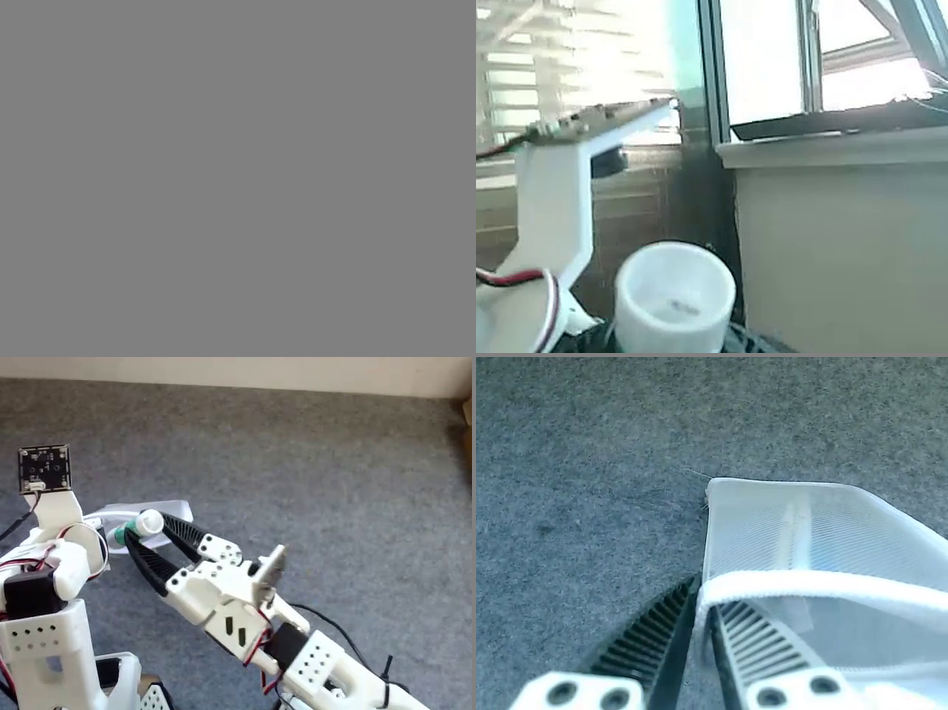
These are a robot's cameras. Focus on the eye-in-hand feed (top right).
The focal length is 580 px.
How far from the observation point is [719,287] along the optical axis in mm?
109

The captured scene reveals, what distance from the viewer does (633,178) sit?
741mm

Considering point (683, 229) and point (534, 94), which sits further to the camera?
point (683, 229)

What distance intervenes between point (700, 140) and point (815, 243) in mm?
217

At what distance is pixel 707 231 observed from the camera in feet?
2.625

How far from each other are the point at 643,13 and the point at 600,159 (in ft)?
2.037

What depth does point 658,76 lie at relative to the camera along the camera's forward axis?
30.35 inches

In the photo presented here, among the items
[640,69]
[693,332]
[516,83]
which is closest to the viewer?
[693,332]

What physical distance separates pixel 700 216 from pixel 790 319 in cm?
18.4

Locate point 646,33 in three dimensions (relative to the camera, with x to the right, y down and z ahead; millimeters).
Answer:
(-84, -184, 764)

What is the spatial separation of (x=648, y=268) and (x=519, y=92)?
23.91 inches

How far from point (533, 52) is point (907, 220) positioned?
1.479ft

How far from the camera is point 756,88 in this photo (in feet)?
2.739

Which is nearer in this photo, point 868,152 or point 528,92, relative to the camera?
point 868,152

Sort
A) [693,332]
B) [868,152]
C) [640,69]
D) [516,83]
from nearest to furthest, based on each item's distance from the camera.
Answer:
[693,332] → [868,152] → [516,83] → [640,69]

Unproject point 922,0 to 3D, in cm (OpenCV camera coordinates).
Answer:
(30.7, -25.5, 88.6)

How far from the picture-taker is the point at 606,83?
731 millimetres

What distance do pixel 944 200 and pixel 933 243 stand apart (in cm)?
4.5

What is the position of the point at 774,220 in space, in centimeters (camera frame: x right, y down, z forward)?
(8.0, 5.7, 74.4)

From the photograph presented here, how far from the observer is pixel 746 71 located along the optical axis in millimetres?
827

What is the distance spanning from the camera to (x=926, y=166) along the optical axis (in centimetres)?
54.6

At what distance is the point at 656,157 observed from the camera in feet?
2.494

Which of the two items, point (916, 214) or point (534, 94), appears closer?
point (916, 214)
